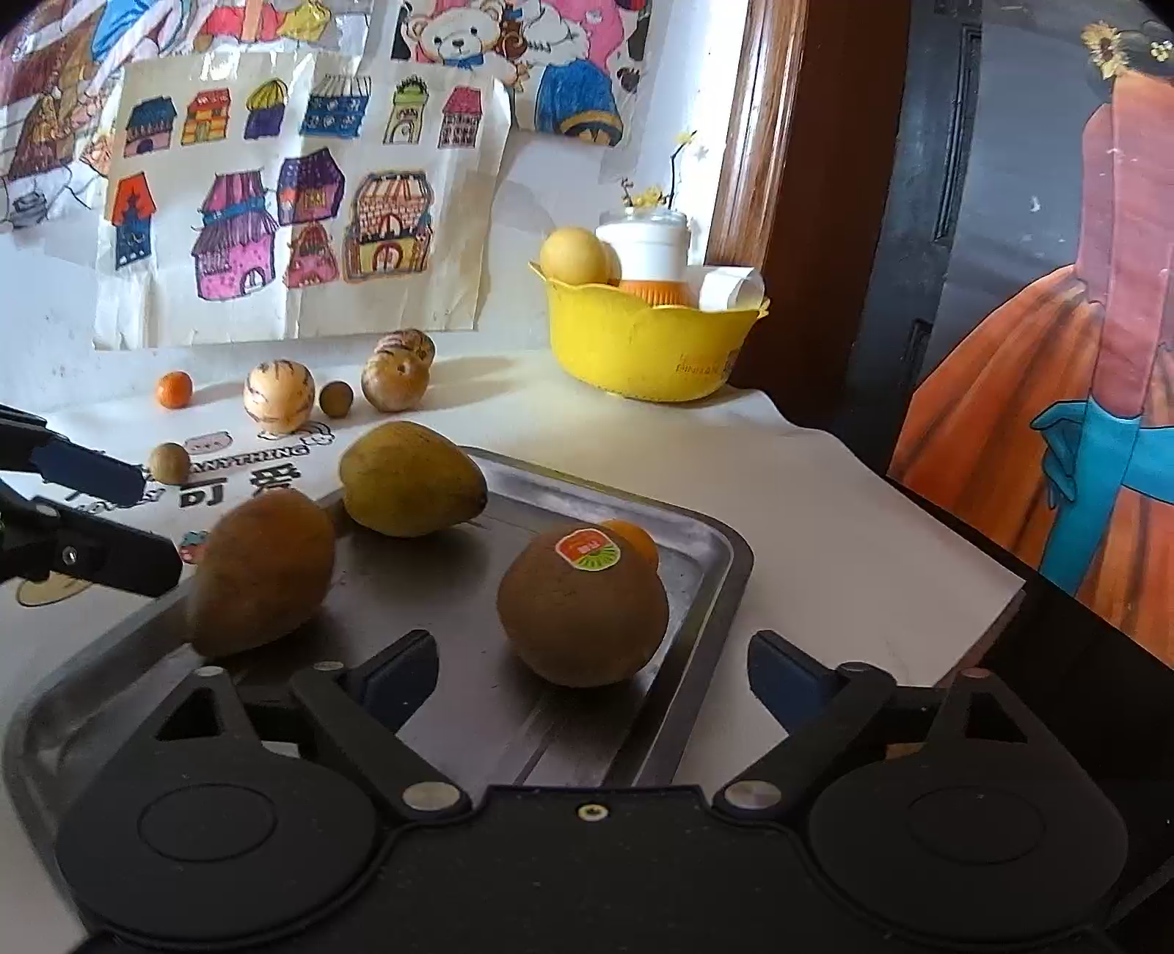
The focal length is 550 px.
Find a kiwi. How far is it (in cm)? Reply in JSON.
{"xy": [580, 627], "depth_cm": 16.7}
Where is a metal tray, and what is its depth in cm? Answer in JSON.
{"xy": [491, 723], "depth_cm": 17.2}
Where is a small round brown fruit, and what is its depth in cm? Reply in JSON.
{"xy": [393, 376], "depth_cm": 36.8}
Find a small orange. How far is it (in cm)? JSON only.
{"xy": [173, 392], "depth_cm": 33.2}
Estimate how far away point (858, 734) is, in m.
0.067
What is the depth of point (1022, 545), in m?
0.502
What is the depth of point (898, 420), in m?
0.612
